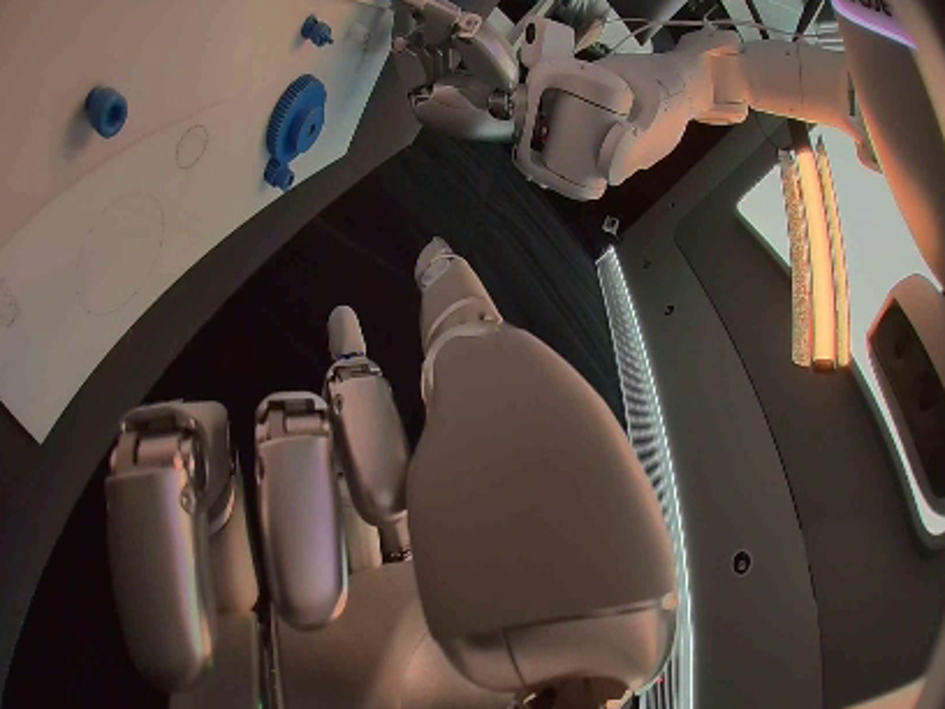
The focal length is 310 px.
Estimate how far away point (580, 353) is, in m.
1.522
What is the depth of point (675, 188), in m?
1.936
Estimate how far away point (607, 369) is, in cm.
168.9
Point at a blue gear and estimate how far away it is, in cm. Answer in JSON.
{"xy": [297, 121], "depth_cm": 18.6}
